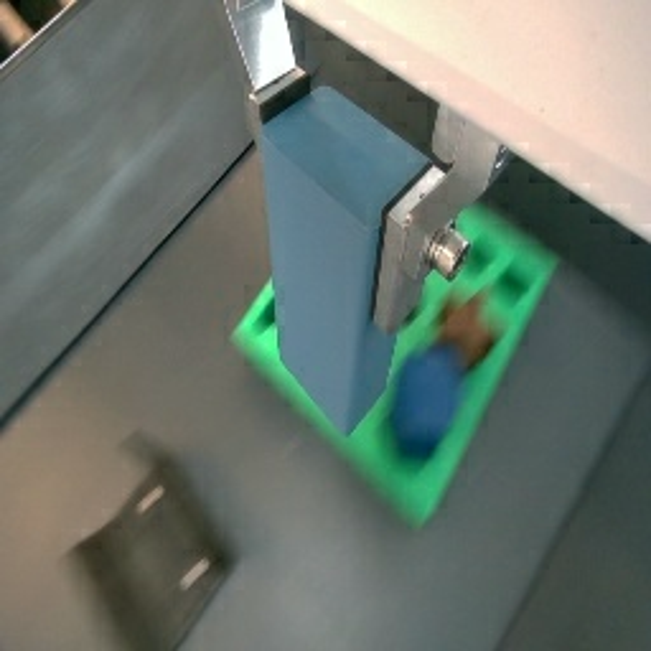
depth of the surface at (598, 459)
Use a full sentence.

The camera is separated from the surface at (598, 459) by 38.1 cm.

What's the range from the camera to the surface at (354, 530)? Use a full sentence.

The surface at (354, 530) sits 38.8 cm from the camera.

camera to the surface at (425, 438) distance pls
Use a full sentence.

The camera is separated from the surface at (425, 438) by 27.7 cm.

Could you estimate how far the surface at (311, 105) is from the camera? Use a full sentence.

The camera is separated from the surface at (311, 105) by 14.2 cm.

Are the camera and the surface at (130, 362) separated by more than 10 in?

Yes

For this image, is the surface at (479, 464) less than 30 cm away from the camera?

No

